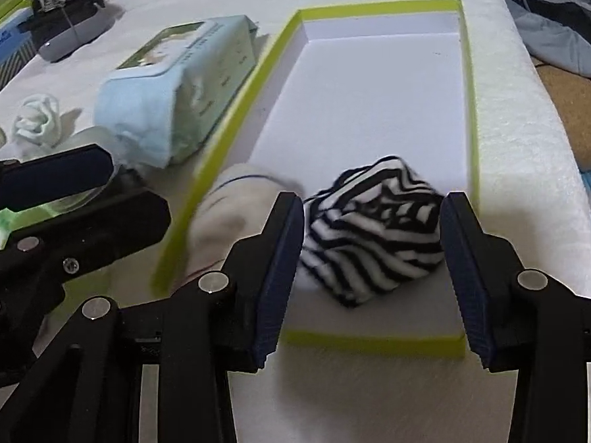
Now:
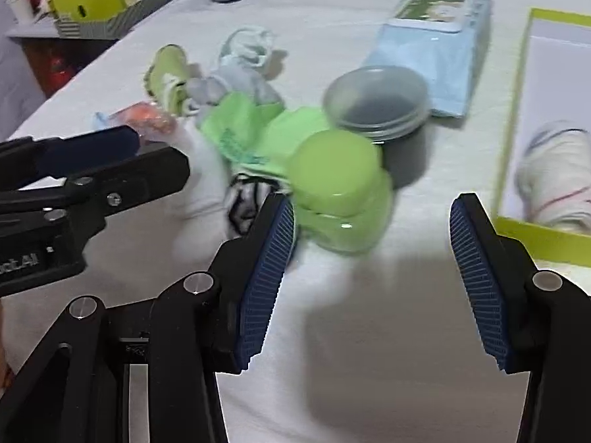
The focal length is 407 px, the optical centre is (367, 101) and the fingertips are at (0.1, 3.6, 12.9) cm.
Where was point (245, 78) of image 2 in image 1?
[18, 153]
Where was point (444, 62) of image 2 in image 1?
[150, 111]
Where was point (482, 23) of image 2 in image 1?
[209, 50]
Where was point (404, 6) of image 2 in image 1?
[137, 51]
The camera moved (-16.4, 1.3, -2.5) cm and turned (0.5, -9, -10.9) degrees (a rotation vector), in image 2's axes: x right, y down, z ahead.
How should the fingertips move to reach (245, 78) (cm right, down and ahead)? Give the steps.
Same point in image 1: (18, 153)
Lens distortion: too large to triangulate
Estimated depth ≈ 31.7 cm
Right of the camera ≈ -9.8 cm
Down from the camera ≈ -1.9 cm
Offset = (right, down, depth) − fingertips = (-9.8, -1.9, 31.7) − (0.1, 3.6, 12.9) = (-9.9, -5.5, 18.8) cm
Between the fingers? no
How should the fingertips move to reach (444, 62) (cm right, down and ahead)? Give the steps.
Same point in image 1: (150, 111)
Lens distortion: too large to triangulate
Estimated depth ≈ 29.6 cm
Right of the camera = (x − centre x) × depth ÷ focal length = (444 − 367) × 29.6 ÷ 407 = 5.6 cm
Down from the camera = (y − centre y) × depth ÷ focal length = (62 − 101) × 29.6 ÷ 407 = -2.8 cm
Offset = (right, down, depth) − fingertips = (5.6, -2.8, 29.6) − (0.1, 3.6, 12.9) = (5.5, -6.4, 16.7) cm
Between the fingers? no
